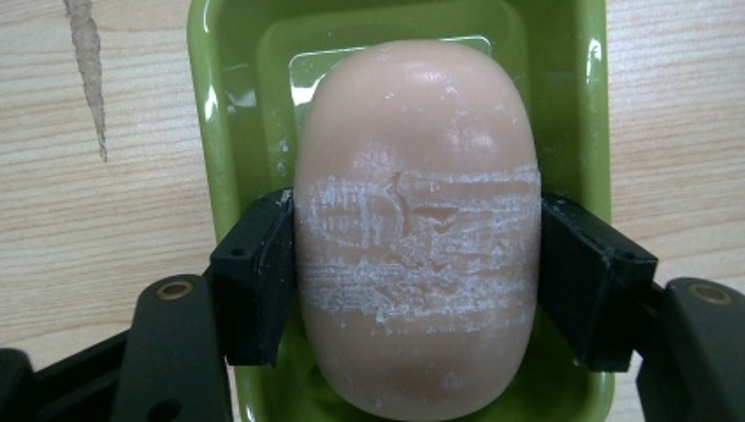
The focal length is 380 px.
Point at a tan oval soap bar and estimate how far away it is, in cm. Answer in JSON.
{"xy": [417, 180], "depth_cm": 7.0}
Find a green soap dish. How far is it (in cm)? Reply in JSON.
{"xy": [267, 44], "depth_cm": 11.2}
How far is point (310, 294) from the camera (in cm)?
7.9
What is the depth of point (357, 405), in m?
0.081
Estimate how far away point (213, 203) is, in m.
0.090
